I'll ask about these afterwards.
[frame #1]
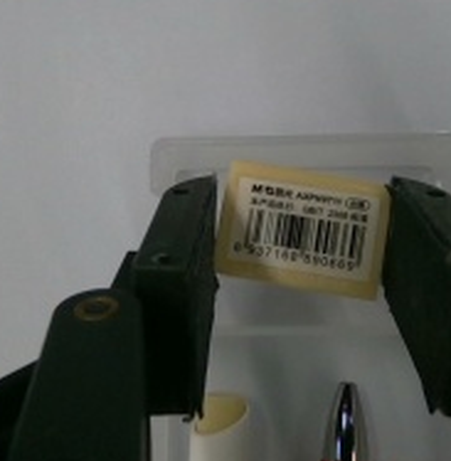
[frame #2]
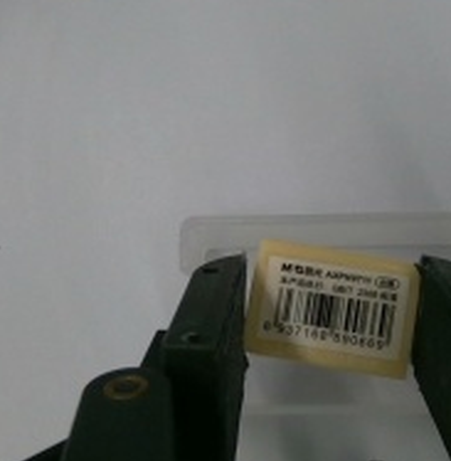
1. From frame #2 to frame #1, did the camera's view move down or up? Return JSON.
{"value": "down"}
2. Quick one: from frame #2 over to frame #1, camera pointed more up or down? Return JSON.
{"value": "down"}
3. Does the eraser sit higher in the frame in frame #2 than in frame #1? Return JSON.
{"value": "no"}
